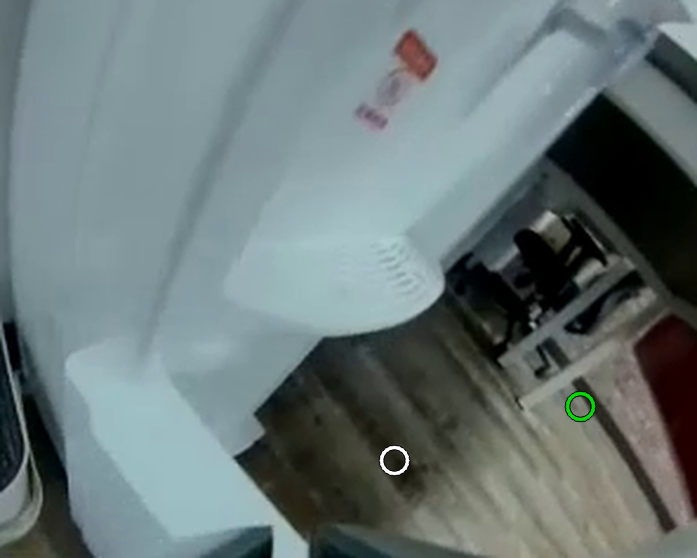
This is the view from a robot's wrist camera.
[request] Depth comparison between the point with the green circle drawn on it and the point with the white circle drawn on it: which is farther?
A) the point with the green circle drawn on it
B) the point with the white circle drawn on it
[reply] A
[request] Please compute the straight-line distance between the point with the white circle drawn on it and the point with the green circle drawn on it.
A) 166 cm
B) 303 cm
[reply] A
